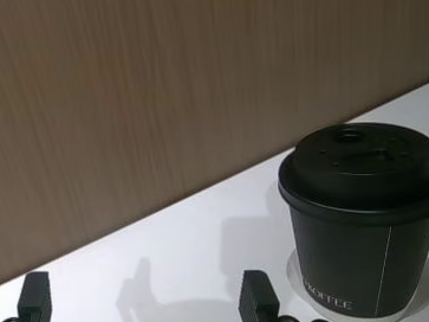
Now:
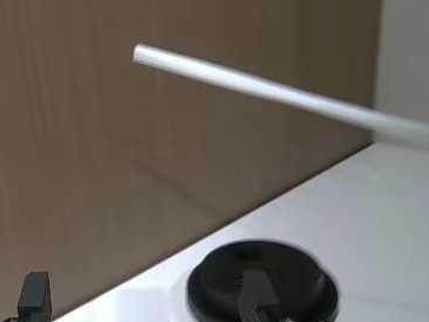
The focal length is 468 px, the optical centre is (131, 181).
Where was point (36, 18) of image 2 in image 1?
out of view
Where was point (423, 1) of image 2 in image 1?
out of view
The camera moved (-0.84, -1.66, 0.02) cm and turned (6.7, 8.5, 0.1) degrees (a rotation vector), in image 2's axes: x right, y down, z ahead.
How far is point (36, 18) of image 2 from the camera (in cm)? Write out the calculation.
In image 1: out of view, so can't triangulate
Depth by eye ≈ 33.4 cm
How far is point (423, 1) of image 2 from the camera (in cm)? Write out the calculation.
In image 1: out of view, so can't triangulate
Depth by eye ≈ 61.2 cm
